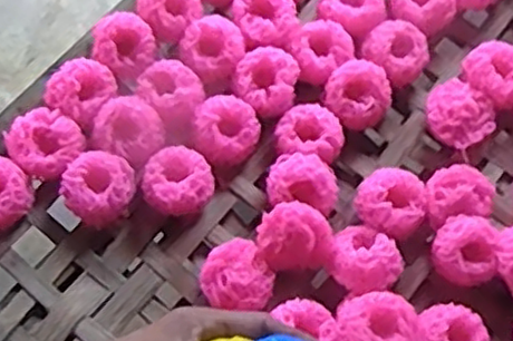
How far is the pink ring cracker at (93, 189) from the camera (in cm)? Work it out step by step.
Edge pixels: (59, 189), (136, 189)
Physical size ~ 5.8 cm
Size in pixels = 136 - 59 = 77 px
Focal length ~ 750 px
Distance = focal length * physical size / size in pixels = 750 * 5.8 / 77 = 56.5 cm
